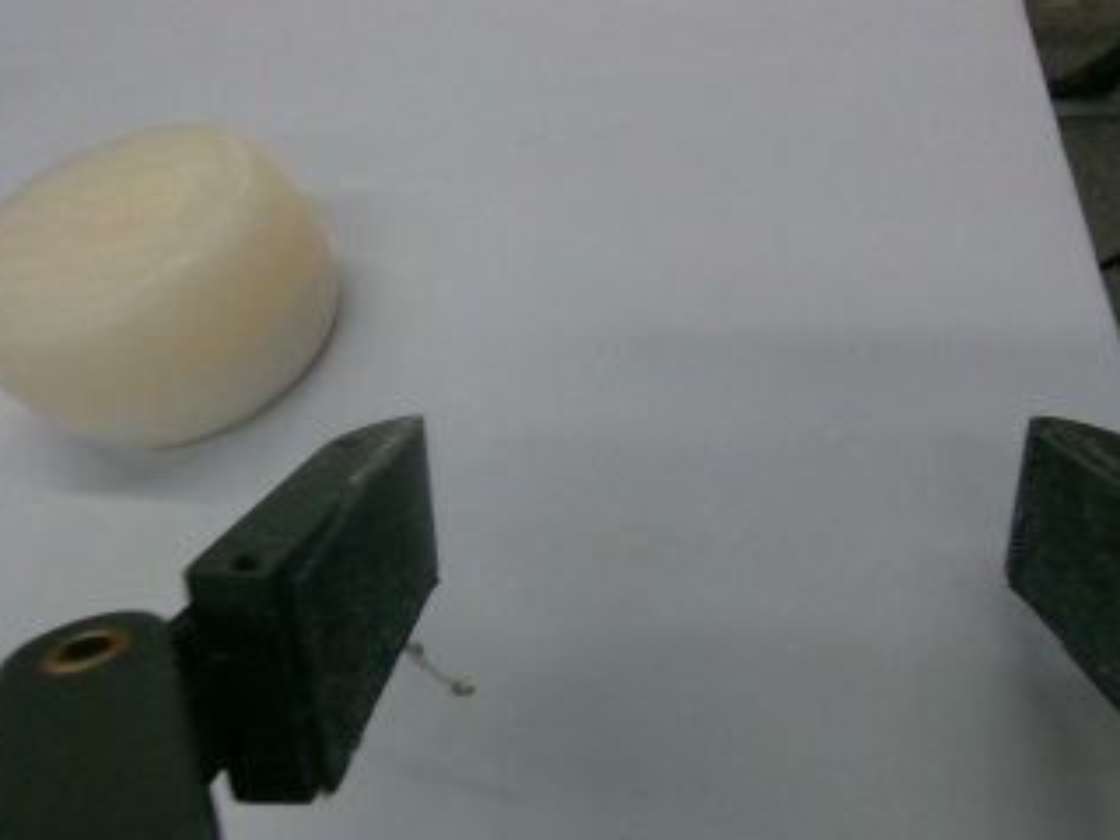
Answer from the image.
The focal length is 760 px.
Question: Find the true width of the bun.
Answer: 0.06 metres

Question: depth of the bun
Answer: 0.13 metres

